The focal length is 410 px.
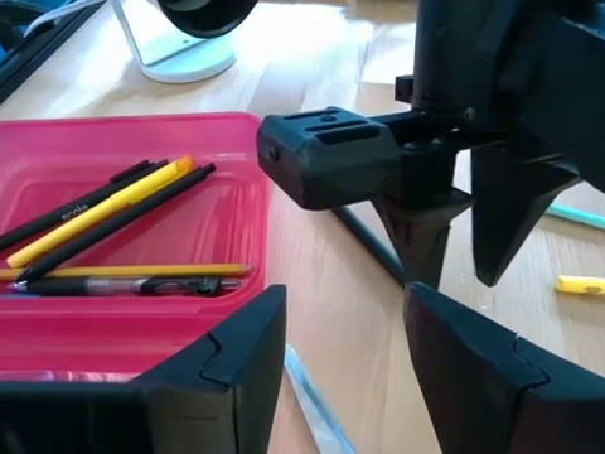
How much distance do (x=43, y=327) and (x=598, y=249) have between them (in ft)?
1.107

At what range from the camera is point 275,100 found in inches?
14.63

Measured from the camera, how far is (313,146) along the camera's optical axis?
128 millimetres

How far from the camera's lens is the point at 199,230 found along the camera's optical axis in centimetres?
28.0

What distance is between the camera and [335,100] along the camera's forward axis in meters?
0.367

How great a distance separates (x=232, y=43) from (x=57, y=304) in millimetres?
312

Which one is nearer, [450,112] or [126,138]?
[450,112]

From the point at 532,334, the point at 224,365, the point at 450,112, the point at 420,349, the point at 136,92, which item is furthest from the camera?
the point at 136,92

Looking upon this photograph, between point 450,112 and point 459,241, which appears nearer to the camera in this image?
point 450,112

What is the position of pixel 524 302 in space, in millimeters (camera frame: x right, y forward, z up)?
(131, 241, -44)

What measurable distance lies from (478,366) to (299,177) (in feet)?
0.259

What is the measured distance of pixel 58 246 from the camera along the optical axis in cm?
26.3

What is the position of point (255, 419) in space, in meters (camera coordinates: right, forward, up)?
(-0.009, 0.073, -0.035)

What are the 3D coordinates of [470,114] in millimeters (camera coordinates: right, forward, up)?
(62, 151, 41)

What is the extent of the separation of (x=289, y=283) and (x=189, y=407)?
0.213 metres

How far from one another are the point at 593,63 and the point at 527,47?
0.023 metres

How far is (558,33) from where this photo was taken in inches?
4.63

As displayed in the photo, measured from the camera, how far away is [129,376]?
213 mm

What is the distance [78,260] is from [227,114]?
0.459 feet

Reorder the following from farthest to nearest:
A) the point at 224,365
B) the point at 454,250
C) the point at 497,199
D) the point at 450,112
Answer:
the point at 454,250, the point at 497,199, the point at 450,112, the point at 224,365

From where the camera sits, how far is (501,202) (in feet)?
0.612

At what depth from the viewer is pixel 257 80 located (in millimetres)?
393

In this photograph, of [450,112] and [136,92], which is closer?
[450,112]
